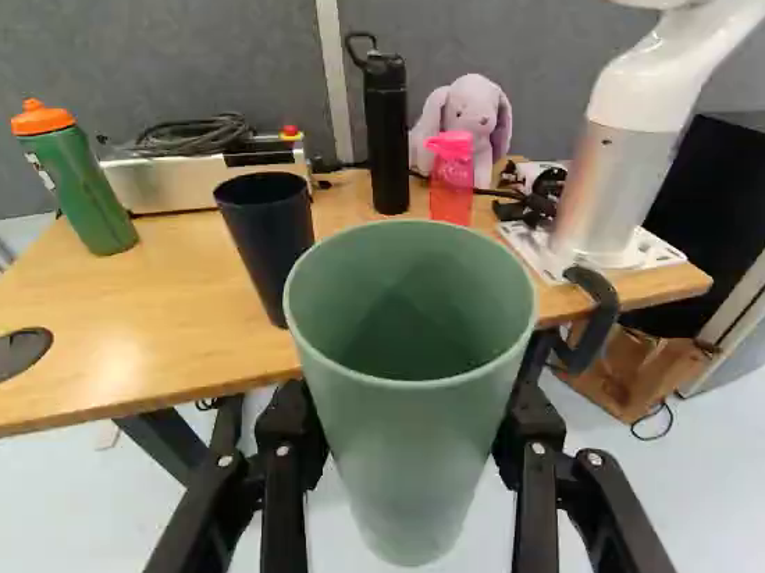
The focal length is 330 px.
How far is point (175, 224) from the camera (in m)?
0.60
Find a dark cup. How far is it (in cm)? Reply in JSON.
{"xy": [264, 237], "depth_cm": 32.0}
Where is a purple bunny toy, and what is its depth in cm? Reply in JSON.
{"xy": [473, 114], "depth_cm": 62.9}
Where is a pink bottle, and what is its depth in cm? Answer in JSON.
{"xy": [452, 188], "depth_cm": 49.8}
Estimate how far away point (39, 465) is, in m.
0.95
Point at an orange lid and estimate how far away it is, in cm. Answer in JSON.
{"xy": [43, 120], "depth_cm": 39.5}
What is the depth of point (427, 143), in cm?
49.9
